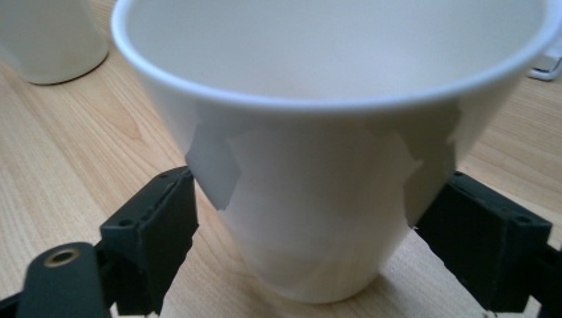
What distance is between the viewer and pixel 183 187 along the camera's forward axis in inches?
3.13

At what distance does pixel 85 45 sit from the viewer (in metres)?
0.220

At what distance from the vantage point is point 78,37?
213 mm

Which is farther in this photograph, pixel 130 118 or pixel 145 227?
pixel 130 118

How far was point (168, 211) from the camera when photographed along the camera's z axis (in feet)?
0.236

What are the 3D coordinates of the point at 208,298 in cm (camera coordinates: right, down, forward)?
(-2.9, 5.7, 11.7)

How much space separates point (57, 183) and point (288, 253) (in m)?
0.158

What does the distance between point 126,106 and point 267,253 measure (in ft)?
0.570

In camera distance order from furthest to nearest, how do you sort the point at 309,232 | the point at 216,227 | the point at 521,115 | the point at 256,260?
the point at 521,115
the point at 216,227
the point at 256,260
the point at 309,232

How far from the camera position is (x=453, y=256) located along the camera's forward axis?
0.075m

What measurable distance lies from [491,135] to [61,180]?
24.2 cm

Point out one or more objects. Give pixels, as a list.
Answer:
- cup (317,133)

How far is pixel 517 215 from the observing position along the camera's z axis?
6.2cm

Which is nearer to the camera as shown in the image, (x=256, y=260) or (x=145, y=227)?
(x=145, y=227)

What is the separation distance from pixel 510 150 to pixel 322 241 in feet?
0.477

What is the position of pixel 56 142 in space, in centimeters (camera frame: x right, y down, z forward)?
(-14.3, -1.0, 18.3)

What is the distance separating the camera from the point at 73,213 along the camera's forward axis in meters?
0.148

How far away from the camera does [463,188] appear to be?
0.237 ft
